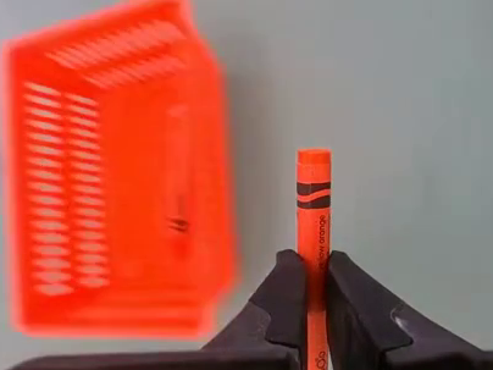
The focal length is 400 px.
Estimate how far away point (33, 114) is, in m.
0.221
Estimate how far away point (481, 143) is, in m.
0.184
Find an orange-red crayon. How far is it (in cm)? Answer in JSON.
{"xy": [315, 156], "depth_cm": 9.3}
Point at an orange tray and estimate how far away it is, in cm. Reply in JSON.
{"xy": [122, 238], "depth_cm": 24.9}
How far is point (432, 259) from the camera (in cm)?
18.9
